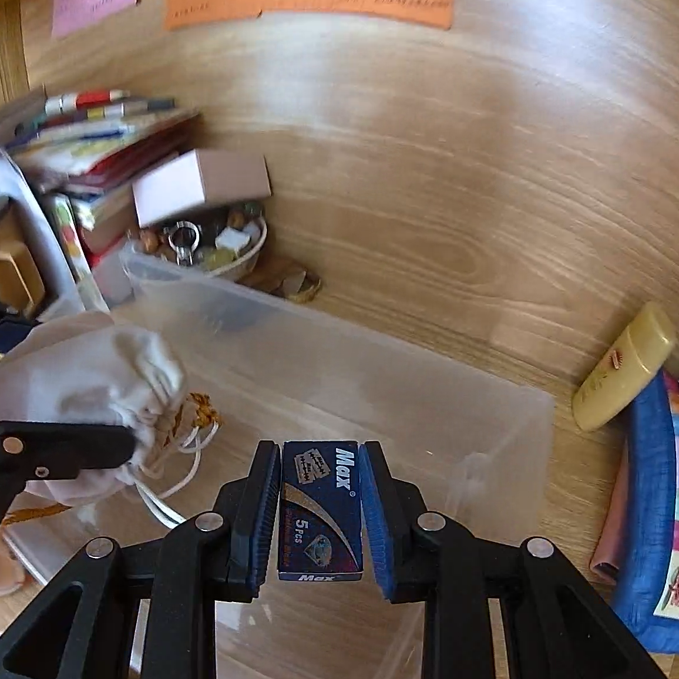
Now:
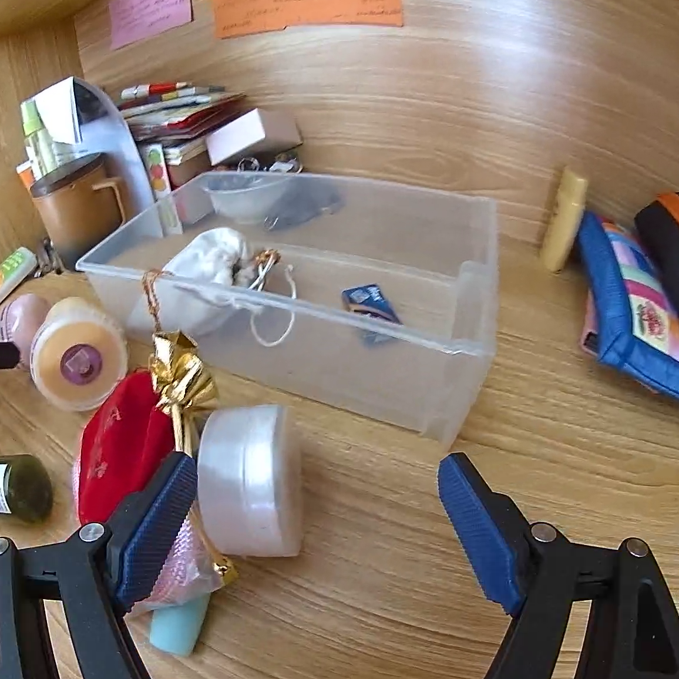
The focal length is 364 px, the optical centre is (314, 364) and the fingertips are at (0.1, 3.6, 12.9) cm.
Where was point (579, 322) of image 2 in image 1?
[597, 522]
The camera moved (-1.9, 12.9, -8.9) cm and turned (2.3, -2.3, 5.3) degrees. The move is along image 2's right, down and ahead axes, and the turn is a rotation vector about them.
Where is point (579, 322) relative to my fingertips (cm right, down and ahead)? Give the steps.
In image 1: (597, 522)
Lens distortion: too large to triangulate
Depth by eye ~ 24.6 cm
Right of the camera ~ 22.3 cm
Down from the camera ~ -3.6 cm
Offset = (right, down, depth) - fingertips = (22.3, -3.6, 24.6) - (0.1, 3.6, 12.9) = (22.2, -7.2, 11.7) cm
Between the fingers? no
